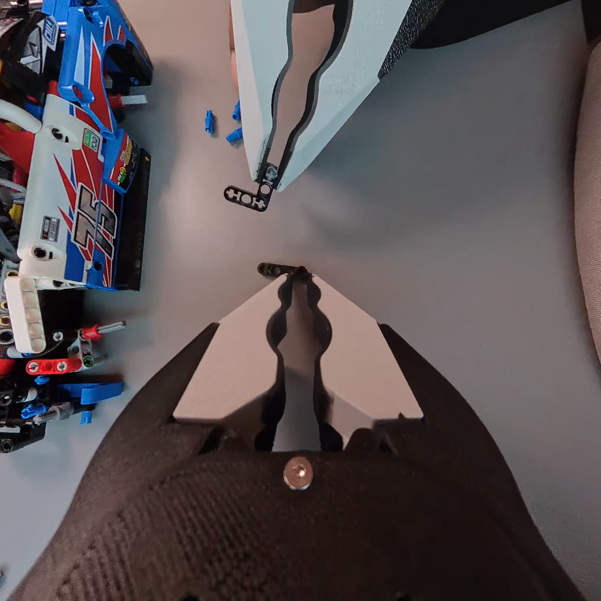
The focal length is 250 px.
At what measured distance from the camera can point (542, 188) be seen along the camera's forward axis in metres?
0.15

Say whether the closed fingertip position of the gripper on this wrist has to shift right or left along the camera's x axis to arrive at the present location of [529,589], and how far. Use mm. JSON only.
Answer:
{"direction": "right", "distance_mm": 34}

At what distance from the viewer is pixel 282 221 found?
0.536 ft

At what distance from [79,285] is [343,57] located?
17.2 cm

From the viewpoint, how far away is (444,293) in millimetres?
150

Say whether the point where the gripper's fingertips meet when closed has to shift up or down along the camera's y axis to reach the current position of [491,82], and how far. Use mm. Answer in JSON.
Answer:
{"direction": "up", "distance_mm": 127}

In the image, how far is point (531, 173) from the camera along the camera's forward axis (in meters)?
0.15

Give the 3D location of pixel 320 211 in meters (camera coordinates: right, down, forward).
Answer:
(0.013, -0.058, 0.162)

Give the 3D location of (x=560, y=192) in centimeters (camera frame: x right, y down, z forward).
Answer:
(15.7, -6.5, 15.2)

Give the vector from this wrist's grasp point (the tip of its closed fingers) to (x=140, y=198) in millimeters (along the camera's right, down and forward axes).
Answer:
(-106, -53, 14)

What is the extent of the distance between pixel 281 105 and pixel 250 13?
3.56 inches

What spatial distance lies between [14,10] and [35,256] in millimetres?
133

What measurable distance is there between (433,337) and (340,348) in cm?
8.9

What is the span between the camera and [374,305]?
0.15m

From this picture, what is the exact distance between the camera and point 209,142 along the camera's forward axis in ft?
0.57

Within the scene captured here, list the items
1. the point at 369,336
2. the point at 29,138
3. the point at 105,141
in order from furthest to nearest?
the point at 105,141, the point at 29,138, the point at 369,336

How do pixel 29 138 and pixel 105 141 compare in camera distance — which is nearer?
pixel 29 138

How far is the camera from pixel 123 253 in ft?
0.54

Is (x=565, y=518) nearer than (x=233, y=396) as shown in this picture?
No

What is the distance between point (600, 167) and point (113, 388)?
29.6 cm

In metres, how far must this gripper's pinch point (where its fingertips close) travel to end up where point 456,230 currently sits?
0.10

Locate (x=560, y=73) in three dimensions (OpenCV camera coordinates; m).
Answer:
(0.166, -0.145, 0.161)

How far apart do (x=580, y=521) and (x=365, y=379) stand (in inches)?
6.40

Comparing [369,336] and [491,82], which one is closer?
[369,336]

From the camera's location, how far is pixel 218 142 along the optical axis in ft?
0.57

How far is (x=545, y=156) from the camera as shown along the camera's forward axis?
15.5cm

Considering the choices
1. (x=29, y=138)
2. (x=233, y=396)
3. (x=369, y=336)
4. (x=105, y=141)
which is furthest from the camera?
(x=105, y=141)
